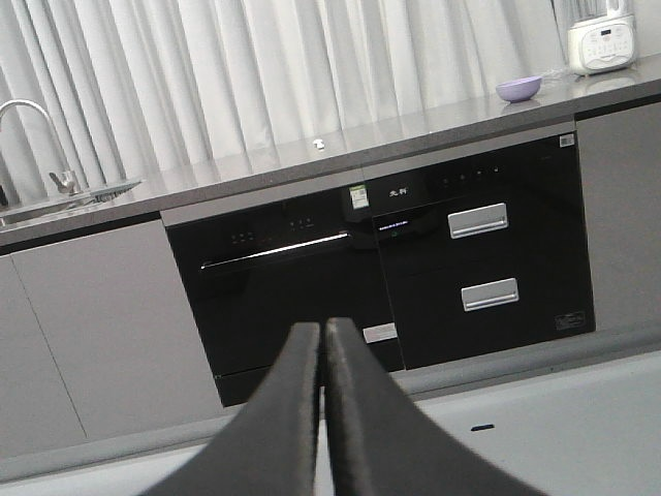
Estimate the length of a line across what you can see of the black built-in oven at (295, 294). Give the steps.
True span ≈ 57.8 cm
Opposite edges: (194, 316), (383, 275)
Apparent span = √((383 − 194)² + (316 − 275)²) = 193 px
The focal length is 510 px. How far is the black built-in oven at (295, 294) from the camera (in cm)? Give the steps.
Distance from the camera = focal length × true span ÷ apparent span = 510 × 57.8 ÷ 193 = 152.7 cm
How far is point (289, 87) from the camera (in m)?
2.001
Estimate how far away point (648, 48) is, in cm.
190.7
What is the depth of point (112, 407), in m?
1.634
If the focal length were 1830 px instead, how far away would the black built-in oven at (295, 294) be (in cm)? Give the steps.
Distance from the camera = focal length × true span ÷ apparent span = 1830 × 57.8 ÷ 193 = 548.1 cm
